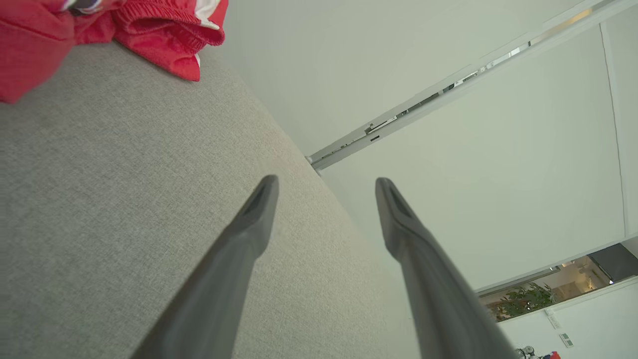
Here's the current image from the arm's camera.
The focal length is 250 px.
[INFO] viewer distance to the point at x=147, y=86: 23.6 centimetres.
[INFO] the point at x=238, y=250 distance to camera: 7.0 centimetres.
[INFO] depth difference (the point at x=167, y=140 farther than the point at x=117, y=273): 7.4 centimetres.
[INFO] the point at x=319, y=323 depth from viewpoint: 29.7 centimetres.
[INFO] range to the point at x=123, y=33: 21.8 centimetres.
